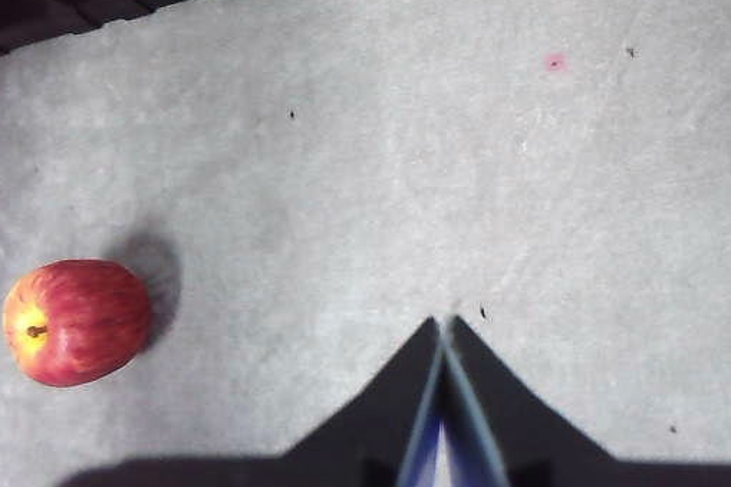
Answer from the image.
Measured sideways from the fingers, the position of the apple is 203 millimeters to the left.
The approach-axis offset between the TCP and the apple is 198 millimeters.
